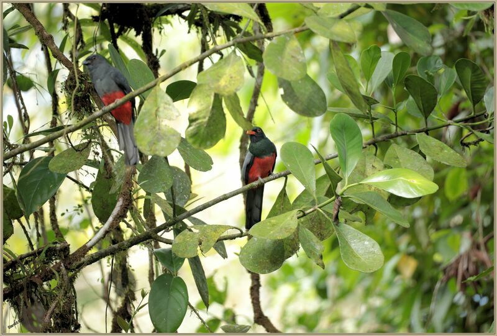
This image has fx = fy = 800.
<question>0.6 feet: is the trogon bird at pixel [111, 94] wider than that?
(A) No (B) Yes</question>
<answer>A</answer>
<question>Distance of the trogon bird at pixel [111, 94] from the lens?
(A) 6.6 feet (B) 0.7 feet (C) 1.4 feet (D) 3.1 feet</question>
<answer>A</answer>
<question>how long is the thing, the trogon bird at pixel [111, 94]
(A) 0.4 feet (B) 1.0 feet (C) 0.6 feet</question>
<answer>B</answer>
